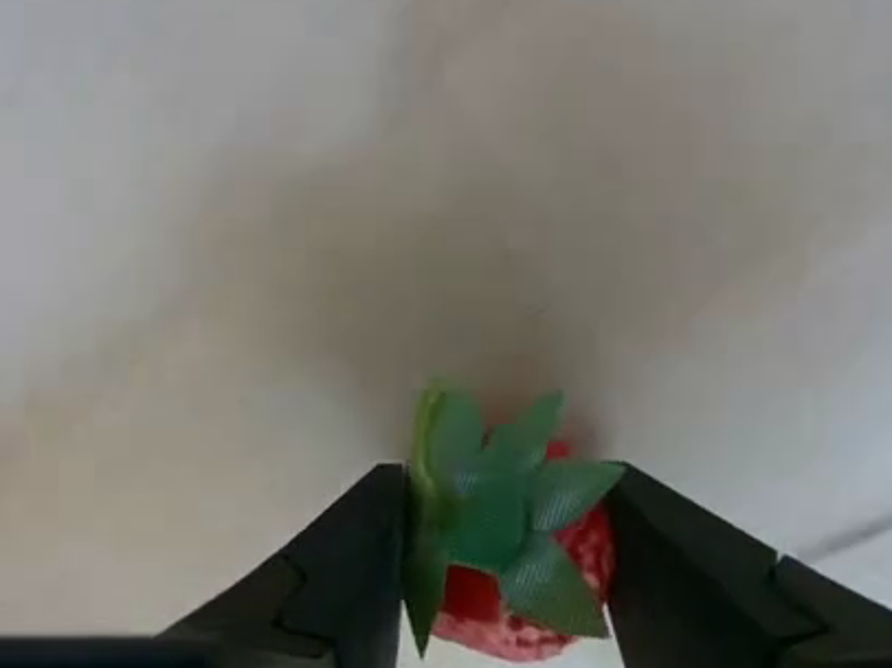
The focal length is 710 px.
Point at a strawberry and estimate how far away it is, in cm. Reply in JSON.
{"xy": [510, 552], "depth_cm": 9.5}
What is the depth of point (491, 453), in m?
0.101
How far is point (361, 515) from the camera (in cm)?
8.4
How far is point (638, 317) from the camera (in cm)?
10.8
